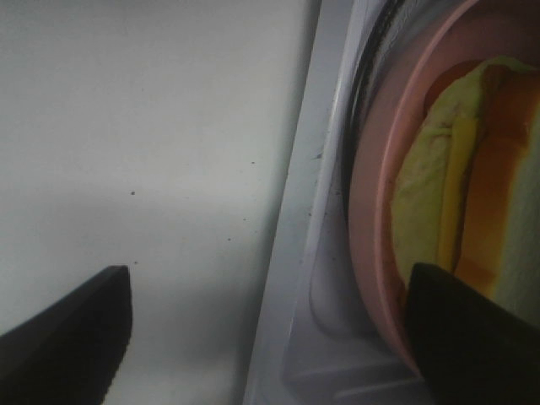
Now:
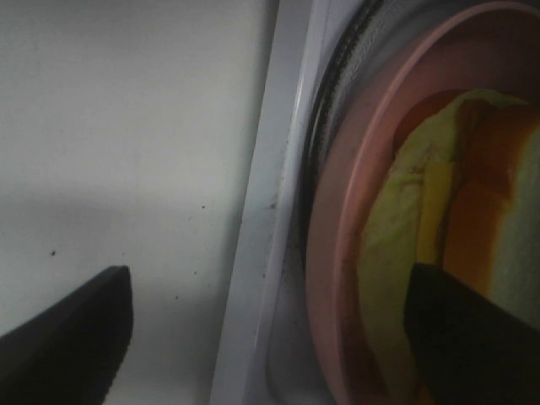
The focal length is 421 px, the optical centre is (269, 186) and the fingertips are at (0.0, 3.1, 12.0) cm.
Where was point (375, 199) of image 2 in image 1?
[408, 151]
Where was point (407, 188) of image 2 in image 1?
[437, 141]
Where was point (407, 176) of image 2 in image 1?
[437, 130]
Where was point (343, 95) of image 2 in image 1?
[382, 61]
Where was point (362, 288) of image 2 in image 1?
[395, 226]
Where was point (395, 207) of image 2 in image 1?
[425, 157]
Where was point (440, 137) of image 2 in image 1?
[466, 98]
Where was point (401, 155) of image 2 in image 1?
[432, 111]
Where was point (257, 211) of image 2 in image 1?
[303, 164]
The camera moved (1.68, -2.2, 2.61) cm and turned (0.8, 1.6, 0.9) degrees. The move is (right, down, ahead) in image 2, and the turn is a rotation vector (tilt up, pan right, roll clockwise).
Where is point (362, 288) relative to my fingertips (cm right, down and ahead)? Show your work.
In image 1: (395, 226)
Lens distortion: small
Without the rotation = (395, 226) rotated by (-0.8, -1.6, -0.9) degrees = (383, 230)
Shift in y = 230 - 288 = -58 px
Pixels from centre = 230 - 186 = 44 px
Depth = (focal length * move down - pixels from centre * move ahead) / shift = (421 * (-2.2) - 44 * 2.61) / (-58) = (-926.2 - 114.84) / (-58) = -1041.04 / (-58) = 17.9 cm
Right of the camera = (x - centre x) * depth / focal length = (362 - 269) * 17.9 / 421 = 4.0 cm
Down from the camera = (y - centre y) * depth / focal length = (288 - 186) * 17.9 / 421 = 4.3 cm
From the fingertips = (right, down, depth) - fingertips = (4.0, 4.3, 17.9) - (0.0, 3.1, 12.0) = (4.0, 1.2, 5.9) cm
Between the fingers? no
